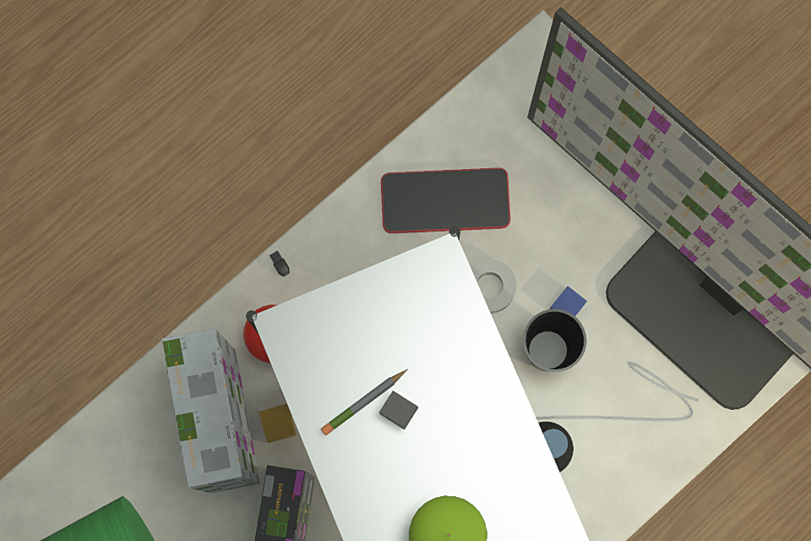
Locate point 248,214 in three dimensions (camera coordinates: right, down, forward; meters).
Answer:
(-0.270, -0.097, 2.786)

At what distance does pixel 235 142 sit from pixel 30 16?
0.430 metres

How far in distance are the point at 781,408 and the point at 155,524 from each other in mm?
1239

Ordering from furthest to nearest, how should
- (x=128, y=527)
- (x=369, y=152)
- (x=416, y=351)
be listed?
(x=369, y=152) > (x=416, y=351) > (x=128, y=527)

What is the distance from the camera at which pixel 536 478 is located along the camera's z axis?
1.380 meters

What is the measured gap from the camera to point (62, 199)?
9.161 feet

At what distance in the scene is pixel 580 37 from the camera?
150.9 centimetres

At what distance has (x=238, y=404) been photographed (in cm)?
184.0

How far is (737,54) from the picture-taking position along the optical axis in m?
2.829

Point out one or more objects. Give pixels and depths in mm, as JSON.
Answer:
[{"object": "pencil", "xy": [361, 403], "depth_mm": 1384}, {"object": "block", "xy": [569, 302], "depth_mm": 1931}]

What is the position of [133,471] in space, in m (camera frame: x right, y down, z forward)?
(-0.323, 0.238, 1.920)

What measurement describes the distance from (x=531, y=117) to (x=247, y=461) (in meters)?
0.509

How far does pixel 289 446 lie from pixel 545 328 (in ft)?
1.102

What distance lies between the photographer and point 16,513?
1913mm

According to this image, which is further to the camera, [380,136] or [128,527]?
[380,136]

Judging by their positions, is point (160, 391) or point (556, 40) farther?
point (160, 391)

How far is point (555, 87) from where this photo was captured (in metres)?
1.696

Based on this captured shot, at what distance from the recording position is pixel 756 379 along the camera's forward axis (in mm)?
1924
